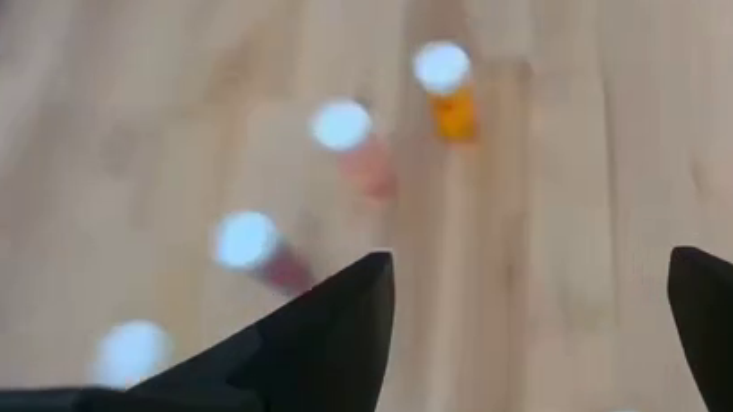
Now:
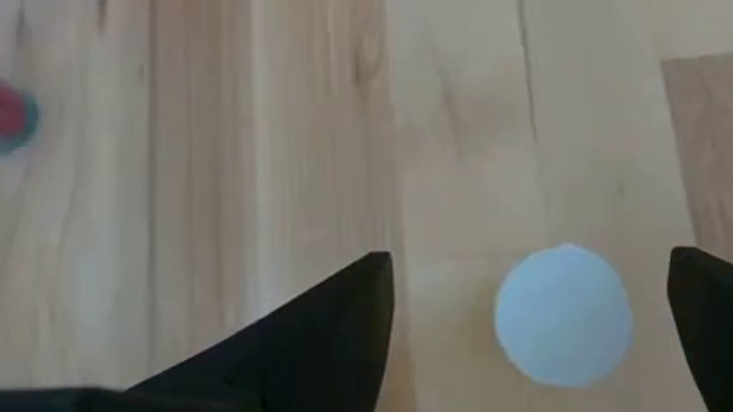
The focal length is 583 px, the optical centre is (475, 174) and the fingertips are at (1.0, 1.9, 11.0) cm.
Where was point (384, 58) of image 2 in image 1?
[525, 264]
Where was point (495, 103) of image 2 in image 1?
[593, 303]
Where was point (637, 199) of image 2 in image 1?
[679, 383]
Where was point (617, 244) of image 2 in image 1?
out of view
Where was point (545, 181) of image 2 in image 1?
[620, 363]
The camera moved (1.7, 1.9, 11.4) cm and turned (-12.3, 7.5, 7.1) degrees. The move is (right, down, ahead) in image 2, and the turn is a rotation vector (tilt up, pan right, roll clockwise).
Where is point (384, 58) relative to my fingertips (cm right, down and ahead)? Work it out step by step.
Same point in image 1: (525, 264)
Lens distortion: small
With the camera's turn undone = (525, 264) rotated by (12.3, -7.5, -7.1) degrees = (451, 136)
Shift in y = 136 − 58 = 78 px
Pixels from centre = 136 − 174 = -38 px
Depth = (focal length × move down − pixels from centre × move ahead) ÷ shift = (583 × 1.9 − (-38) × 11.4) ÷ 78 = (1107.7 − (-433.2)) ÷ 78 = 1540.9 ÷ 78 = 19.8 cm
Right of the camera = (x − centre x) × depth ÷ focal length = (384 − 475) × 19.8 ÷ 583 = -3.1 cm
Down from the camera = (y − centre y) × depth ÷ focal length = (58 − 174) × 19.8 ÷ 583 = -3.9 cm
Offset = (right, down, depth) − fingertips = (-3.1, -3.9, 19.8) − (1.0, 1.9, 11.0) = (-4.1, -5.8, 8.8) cm
Between the fingers? no
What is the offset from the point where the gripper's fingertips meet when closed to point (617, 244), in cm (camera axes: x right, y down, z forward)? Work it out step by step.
Same point in image 1: out of view, so can't triangulate
Depth ≈ 17.4 cm
Right of the camera = (x − centre x) × depth ÷ focal length = (617 − 475) × 17.4 ÷ 583 = 4.2 cm
Down from the camera = (y − centre y) × depth ÷ focal length = (244 − 174) × 17.4 ÷ 583 = 2.1 cm
Offset = (right, down, depth) − fingertips = (4.2, 2.1, 17.4) − (1.0, 1.9, 11.0) = (3.2, 0.2, 6.4) cm
Between the fingers? no
